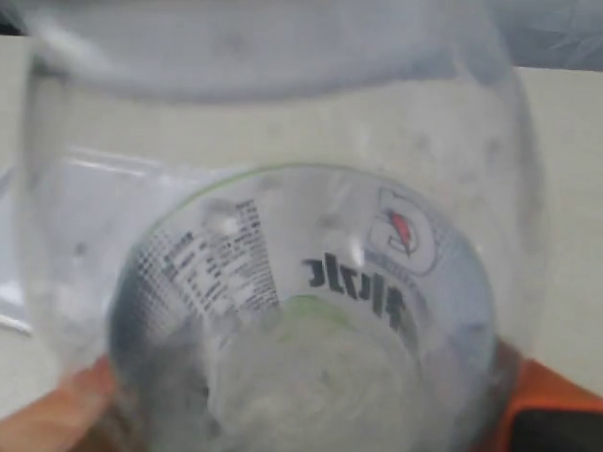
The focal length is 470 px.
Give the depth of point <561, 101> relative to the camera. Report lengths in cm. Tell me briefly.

44.9 cm from the camera.

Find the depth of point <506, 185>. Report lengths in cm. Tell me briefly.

The camera is 39.5 cm from point <506, 185>.

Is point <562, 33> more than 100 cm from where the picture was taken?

no

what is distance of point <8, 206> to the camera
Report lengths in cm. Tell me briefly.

The camera is 45.0 cm from point <8, 206>.

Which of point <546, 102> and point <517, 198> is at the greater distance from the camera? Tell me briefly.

point <546, 102>

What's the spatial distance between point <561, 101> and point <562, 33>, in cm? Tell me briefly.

10.0 cm or so.

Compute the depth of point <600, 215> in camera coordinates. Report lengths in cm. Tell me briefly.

Estimated at 36.8 cm.

